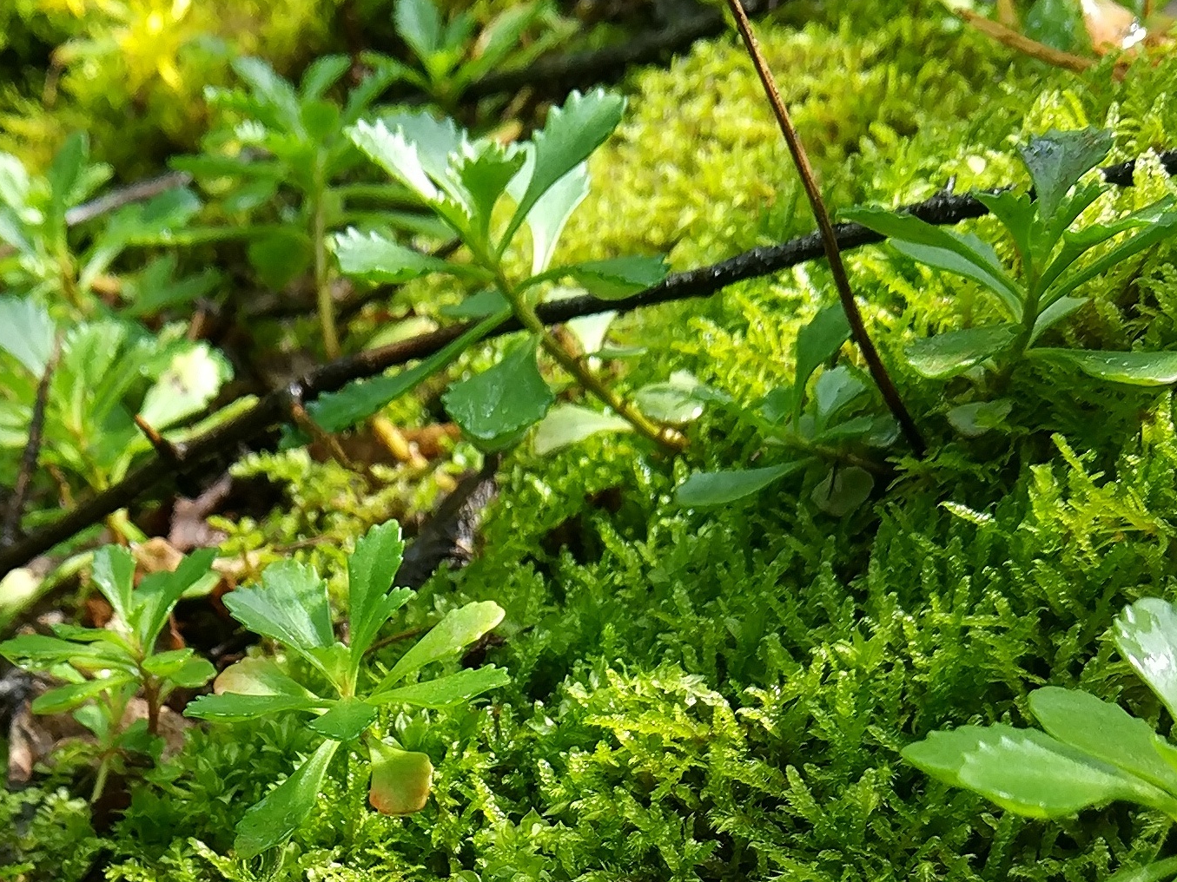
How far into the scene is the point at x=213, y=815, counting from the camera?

0.252 m.

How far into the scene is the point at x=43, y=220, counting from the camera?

0.348 m.

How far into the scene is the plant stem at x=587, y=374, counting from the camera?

0.269 m.

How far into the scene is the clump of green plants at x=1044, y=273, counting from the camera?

0.232 m.

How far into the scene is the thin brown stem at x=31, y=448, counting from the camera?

0.305 m.

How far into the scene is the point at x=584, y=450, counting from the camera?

0.283 m.

